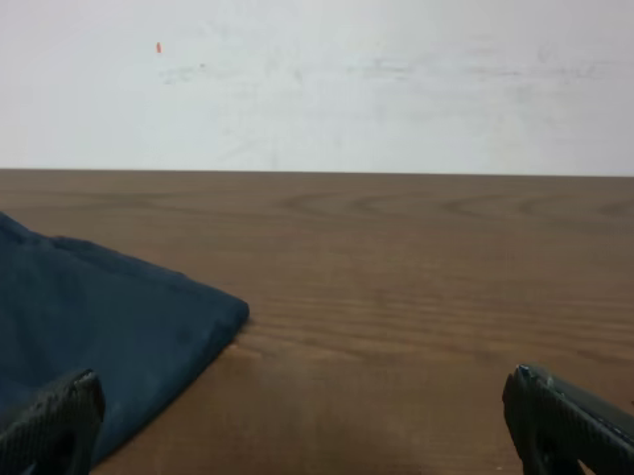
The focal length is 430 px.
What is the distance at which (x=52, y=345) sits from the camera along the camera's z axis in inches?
10.77

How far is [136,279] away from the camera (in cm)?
33.0

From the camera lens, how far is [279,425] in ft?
0.885

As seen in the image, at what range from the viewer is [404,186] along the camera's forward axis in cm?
57.7

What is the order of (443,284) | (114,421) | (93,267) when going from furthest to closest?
(443,284), (93,267), (114,421)

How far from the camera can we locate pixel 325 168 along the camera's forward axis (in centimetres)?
61.6

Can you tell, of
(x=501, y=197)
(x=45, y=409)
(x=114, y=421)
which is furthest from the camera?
(x=501, y=197)

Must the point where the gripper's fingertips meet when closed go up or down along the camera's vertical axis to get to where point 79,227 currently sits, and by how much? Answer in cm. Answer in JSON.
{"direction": "up", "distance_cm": 4.5}

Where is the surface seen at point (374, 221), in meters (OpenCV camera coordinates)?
(0.066, -0.019, 0.498)

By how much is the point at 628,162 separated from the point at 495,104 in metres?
0.216

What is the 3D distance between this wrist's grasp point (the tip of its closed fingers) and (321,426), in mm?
195

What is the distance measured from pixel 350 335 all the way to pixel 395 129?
13.50 inches

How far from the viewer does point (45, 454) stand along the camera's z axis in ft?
0.246

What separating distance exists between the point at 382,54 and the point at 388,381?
0.407 metres

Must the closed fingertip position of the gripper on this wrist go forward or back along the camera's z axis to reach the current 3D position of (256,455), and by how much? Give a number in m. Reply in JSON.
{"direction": "forward", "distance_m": 0.157}

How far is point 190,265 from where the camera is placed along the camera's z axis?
1.366 feet

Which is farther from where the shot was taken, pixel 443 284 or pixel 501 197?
pixel 501 197

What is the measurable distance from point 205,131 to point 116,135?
0.418 feet

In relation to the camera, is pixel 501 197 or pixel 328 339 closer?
pixel 328 339

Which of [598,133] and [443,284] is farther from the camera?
[598,133]

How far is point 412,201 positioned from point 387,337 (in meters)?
0.247

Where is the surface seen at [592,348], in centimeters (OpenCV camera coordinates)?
(21.0, 8.5, 33.1)

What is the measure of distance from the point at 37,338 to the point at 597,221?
0.567 metres

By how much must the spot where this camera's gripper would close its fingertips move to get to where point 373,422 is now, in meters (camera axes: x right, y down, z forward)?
(0.039, 0.084, 0.178)

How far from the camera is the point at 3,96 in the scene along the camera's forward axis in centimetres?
57.0

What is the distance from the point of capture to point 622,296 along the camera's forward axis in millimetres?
387

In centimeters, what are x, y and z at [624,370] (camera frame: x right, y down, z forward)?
(22.2, 9.6, 31.4)
